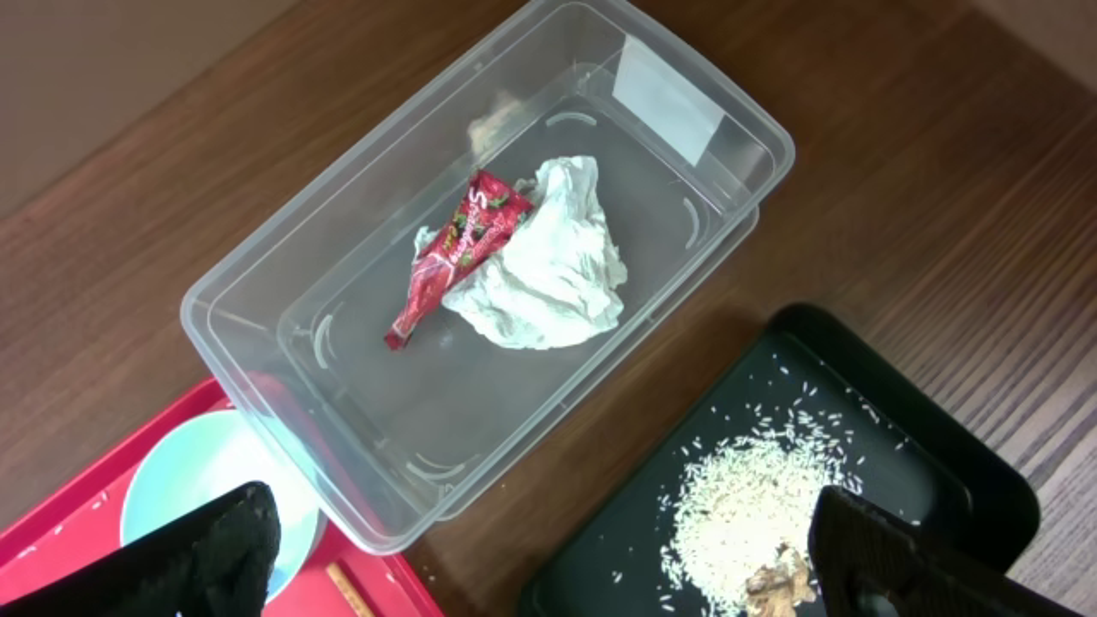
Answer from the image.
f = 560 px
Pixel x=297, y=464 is 10.7 centimetres above the table.
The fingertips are 28.9 centimetres off the table.
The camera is 38.9 centimetres above the table.
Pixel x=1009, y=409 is 0.0 centimetres above the table.
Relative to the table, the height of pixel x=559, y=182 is 5.3 centimetres.
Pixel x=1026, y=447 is 0.0 centimetres above the table.
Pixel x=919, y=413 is 2.1 centimetres above the table.
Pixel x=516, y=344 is 2.2 centimetres above the table.
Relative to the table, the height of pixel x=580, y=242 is 3.9 centimetres.
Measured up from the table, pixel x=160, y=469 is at 4.1 centimetres.
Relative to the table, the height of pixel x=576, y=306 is 3.5 centimetres.
